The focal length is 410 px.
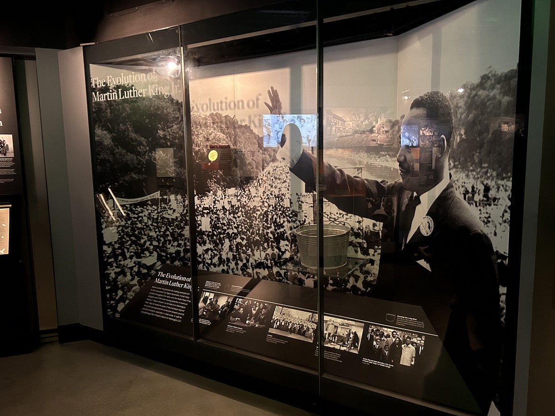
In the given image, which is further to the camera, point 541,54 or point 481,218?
point 481,218

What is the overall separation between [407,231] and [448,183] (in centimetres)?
36

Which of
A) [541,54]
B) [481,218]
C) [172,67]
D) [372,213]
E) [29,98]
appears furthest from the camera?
[29,98]

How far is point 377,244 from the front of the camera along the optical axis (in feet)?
8.06

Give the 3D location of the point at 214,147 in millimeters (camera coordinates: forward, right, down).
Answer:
(2944, -452, -439)

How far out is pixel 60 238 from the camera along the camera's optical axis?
141 inches

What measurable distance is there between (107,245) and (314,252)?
188 centimetres

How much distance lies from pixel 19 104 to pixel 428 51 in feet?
10.6

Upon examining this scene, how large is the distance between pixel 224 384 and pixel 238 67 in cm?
227

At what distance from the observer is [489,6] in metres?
1.88

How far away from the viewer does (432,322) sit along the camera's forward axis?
2249 mm

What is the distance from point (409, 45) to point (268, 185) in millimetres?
1225

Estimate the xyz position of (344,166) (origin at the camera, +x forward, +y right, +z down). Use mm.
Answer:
(2456, 406, -251)

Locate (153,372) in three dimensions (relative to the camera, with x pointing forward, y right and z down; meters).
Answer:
(3.14, -0.95, 1.26)

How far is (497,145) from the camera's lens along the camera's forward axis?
194 cm

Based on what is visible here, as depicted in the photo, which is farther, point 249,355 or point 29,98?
point 29,98

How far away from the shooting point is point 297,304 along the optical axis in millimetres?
2807

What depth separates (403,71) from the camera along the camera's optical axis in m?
2.25

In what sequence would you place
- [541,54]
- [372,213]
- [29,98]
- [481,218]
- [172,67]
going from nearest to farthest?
[541,54]
[481,218]
[372,213]
[172,67]
[29,98]

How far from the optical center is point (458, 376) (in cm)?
216

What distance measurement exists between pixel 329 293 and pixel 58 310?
8.32ft

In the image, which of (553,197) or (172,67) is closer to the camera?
(553,197)

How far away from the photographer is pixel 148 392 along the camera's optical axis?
286 cm
